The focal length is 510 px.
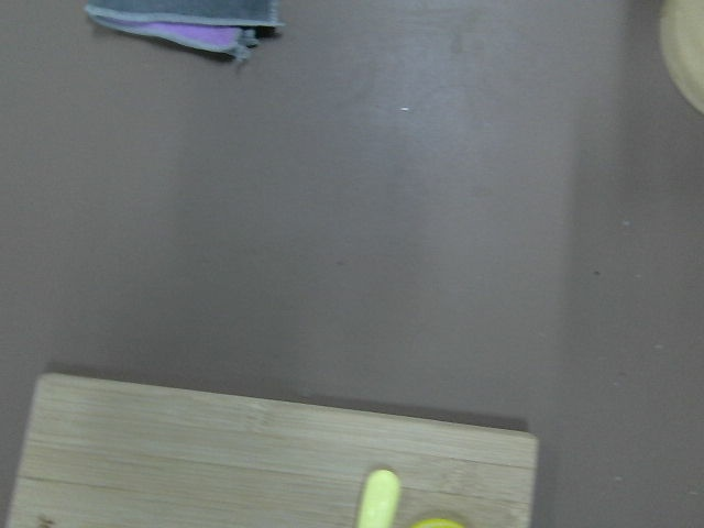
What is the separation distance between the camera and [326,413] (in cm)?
33.4

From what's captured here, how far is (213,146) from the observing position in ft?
1.205

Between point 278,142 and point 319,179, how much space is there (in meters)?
0.040

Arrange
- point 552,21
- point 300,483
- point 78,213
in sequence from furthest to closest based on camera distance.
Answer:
point 552,21, point 78,213, point 300,483

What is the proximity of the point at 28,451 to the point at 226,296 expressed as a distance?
15.7 centimetres

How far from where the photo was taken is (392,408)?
1.154ft

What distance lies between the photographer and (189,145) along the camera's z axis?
36.7 cm

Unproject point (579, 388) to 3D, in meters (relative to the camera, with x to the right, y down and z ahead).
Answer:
(0.159, 0.089, 0.358)

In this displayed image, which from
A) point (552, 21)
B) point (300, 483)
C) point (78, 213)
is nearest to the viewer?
point (300, 483)

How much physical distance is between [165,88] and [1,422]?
0.257 m

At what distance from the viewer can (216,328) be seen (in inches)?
13.93

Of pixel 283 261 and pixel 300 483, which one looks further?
pixel 283 261

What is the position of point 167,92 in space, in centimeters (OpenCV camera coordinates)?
(-13.5, -12.3, 37.0)

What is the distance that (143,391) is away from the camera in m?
0.332

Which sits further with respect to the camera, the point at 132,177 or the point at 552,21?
the point at 552,21

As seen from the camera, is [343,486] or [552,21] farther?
[552,21]

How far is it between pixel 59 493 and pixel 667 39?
538mm

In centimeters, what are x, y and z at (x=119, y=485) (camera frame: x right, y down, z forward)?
(-14.9, 14.2, 32.4)

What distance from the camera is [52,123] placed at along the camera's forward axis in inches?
14.31

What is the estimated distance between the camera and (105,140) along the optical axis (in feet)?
1.195

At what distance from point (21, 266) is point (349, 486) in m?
0.270

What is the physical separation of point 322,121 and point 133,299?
0.605ft

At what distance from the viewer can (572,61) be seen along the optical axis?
386 mm
